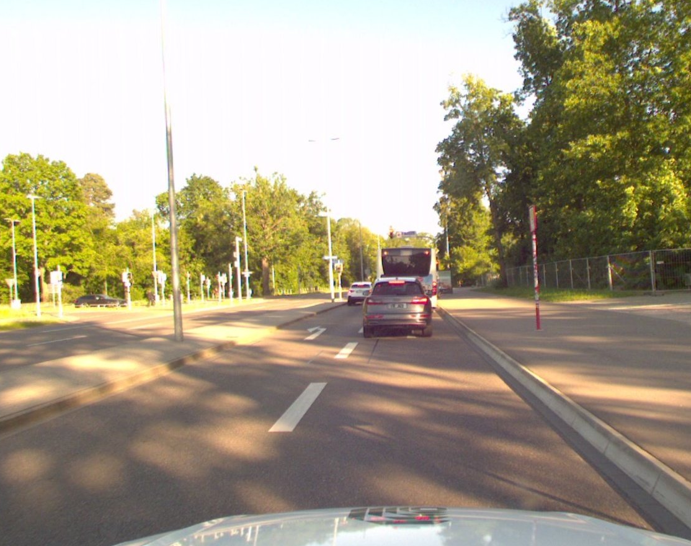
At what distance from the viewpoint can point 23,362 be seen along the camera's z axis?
1312 cm

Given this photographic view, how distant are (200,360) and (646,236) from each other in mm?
23868

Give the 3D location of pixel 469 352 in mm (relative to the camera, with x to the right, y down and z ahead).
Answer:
(2691, 1651, 12499)

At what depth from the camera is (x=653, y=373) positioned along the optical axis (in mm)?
7574

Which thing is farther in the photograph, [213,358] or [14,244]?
[14,244]

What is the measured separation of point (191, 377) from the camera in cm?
1014

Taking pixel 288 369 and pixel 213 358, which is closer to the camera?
pixel 288 369

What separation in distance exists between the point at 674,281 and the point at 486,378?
74.6ft

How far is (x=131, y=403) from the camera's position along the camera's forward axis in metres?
8.20

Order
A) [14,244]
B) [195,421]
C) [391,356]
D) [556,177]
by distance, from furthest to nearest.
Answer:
[14,244] → [556,177] → [391,356] → [195,421]

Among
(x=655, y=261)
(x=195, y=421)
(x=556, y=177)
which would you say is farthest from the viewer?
(x=556, y=177)

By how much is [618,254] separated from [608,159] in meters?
6.26

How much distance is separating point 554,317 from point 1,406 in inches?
592

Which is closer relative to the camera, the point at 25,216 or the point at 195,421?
the point at 195,421

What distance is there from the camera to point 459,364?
10.8 metres

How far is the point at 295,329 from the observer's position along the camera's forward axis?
19.9m

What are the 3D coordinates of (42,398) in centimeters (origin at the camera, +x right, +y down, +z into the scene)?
(-373, 154, 782)

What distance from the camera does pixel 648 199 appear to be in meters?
29.0

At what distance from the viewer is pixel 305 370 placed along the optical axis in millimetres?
10688

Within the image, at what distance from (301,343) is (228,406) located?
25.5ft

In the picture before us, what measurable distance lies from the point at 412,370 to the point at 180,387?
380 centimetres

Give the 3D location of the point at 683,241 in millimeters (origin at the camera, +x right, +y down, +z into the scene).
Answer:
(15802, -1439, 26791)

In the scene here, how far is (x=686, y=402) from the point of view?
5.81m
